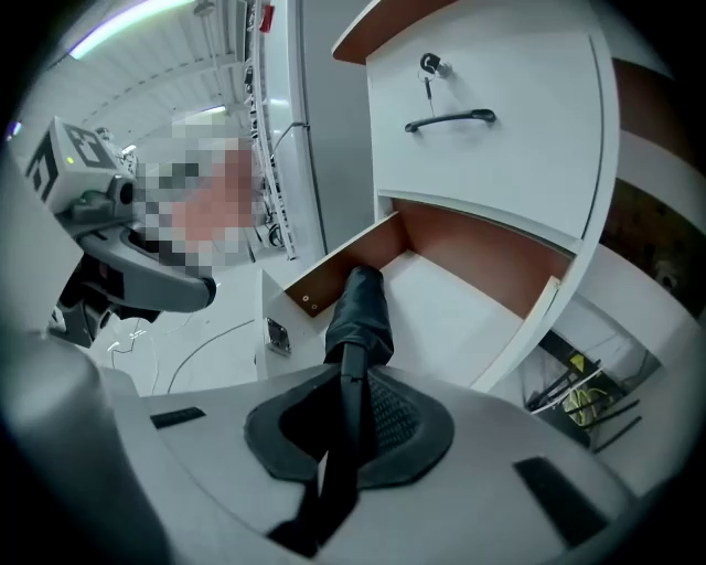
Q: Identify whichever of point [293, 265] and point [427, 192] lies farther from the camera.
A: Point [293, 265] lies farther out.
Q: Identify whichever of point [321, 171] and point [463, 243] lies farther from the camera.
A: Point [321, 171] lies farther out.
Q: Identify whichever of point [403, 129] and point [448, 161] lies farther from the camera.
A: Point [403, 129] lies farther out.
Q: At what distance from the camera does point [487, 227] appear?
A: The depth is 18.2 centimeters.
